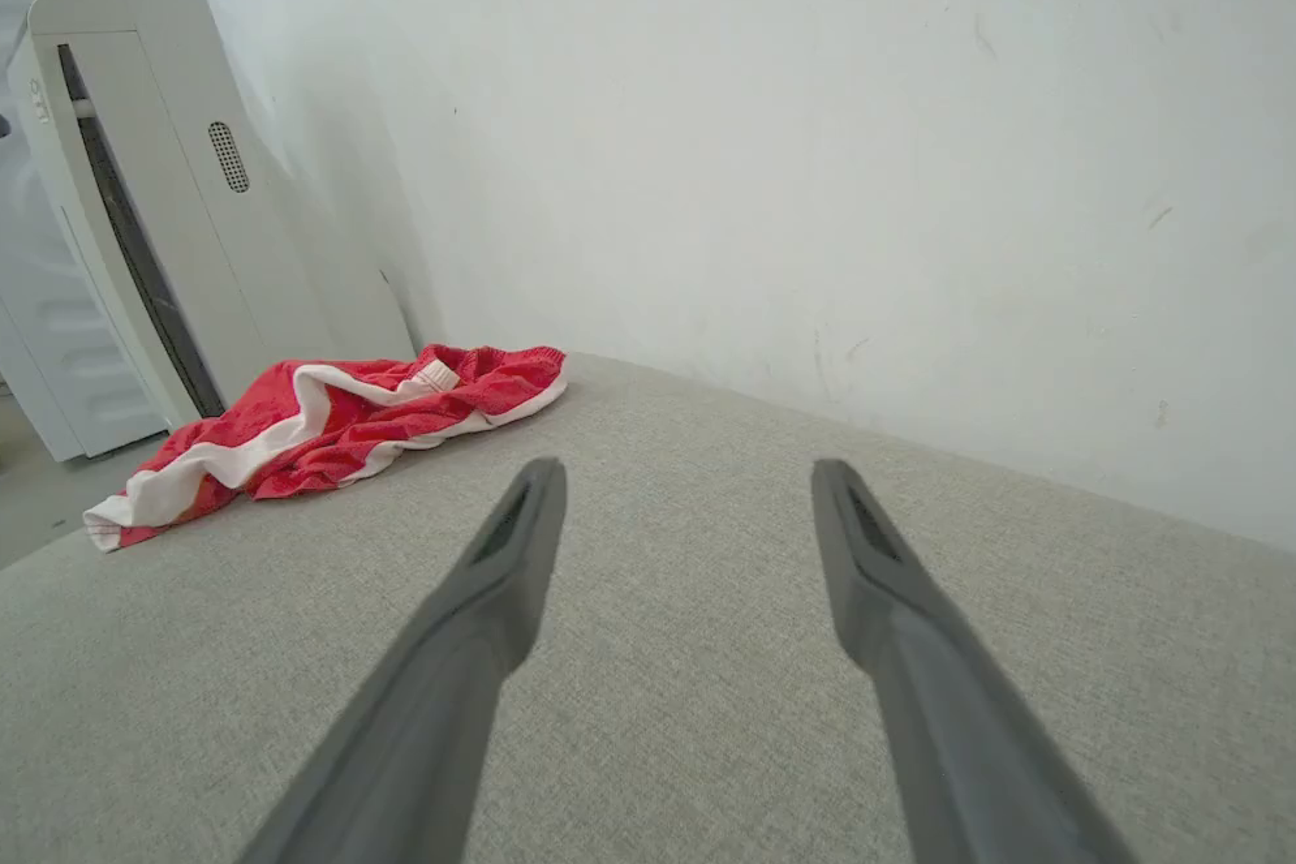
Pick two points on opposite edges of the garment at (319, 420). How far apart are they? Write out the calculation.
Real size ≈ 8.2 cm
Edge pixels: (304, 362), (338, 487)
Apparent size = √((338 − 304)² + (487 − 362)²) = 130 px
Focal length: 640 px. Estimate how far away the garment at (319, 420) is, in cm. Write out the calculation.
Depth = focal length × real size / apparent size = 640 × 8.2 / 130 = 40.4 cm
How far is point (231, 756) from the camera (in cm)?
21.9
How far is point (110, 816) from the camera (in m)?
0.207
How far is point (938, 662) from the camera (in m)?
0.071
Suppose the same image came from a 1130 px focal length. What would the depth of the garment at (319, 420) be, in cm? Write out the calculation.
Depth = focal length × real size / apparent size = 1130 × 8.2 / 130 = 71.3 cm
